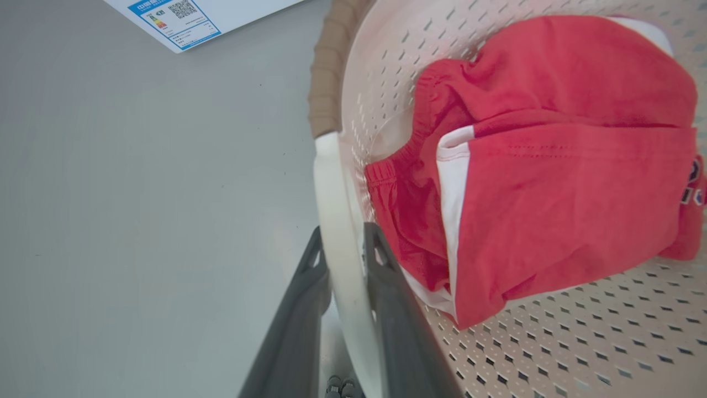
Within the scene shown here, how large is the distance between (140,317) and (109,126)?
0.342 metres

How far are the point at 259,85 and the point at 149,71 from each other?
0.200m

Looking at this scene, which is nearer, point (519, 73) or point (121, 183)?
point (519, 73)

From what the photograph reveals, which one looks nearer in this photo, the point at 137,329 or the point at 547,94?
the point at 547,94

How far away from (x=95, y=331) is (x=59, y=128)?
0.374 m

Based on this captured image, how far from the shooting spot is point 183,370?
0.458 metres

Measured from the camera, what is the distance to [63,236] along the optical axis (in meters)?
0.465

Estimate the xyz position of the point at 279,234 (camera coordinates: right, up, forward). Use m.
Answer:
(-0.122, -0.039, 0.450)

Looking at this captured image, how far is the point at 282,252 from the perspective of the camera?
449mm

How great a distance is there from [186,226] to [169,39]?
29.3cm

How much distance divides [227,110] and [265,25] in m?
0.156

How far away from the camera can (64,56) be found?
0.458 meters

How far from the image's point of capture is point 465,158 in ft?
0.496

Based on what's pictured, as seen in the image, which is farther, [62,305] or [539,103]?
[62,305]

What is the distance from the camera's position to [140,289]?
0.455m

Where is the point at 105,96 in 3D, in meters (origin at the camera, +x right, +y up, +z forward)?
(-0.442, 0.204, 0.462)

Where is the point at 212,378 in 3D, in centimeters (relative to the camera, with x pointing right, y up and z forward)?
(-24.2, -29.1, 45.7)

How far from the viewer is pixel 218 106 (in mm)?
457

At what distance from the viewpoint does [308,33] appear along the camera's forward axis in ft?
1.471

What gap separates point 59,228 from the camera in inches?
18.38

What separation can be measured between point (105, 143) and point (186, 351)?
39.5 cm
